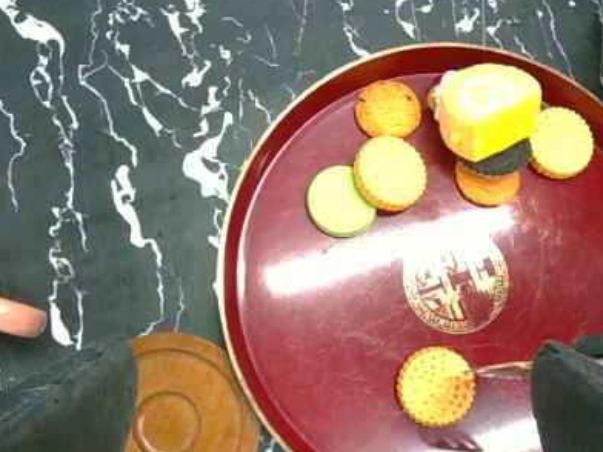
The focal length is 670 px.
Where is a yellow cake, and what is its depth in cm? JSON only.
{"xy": [486, 93], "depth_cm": 40.2}
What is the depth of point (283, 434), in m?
0.384
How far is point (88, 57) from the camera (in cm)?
42.1
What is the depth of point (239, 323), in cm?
40.3
